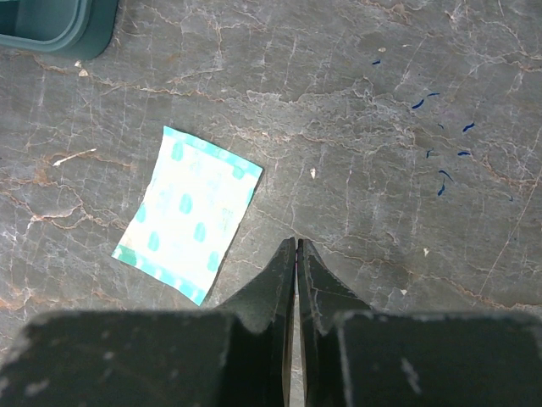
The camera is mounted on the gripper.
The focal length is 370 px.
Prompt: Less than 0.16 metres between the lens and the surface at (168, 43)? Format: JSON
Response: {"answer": false}

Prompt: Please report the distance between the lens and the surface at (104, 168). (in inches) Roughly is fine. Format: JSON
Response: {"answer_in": 9}

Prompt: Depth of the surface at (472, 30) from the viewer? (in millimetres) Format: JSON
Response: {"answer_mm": 177}

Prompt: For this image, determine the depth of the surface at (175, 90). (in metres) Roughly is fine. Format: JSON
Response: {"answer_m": 0.22}

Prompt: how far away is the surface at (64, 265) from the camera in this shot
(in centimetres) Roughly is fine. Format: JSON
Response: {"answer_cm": 25}

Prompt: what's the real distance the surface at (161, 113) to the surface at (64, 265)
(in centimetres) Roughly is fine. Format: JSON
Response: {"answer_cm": 12}

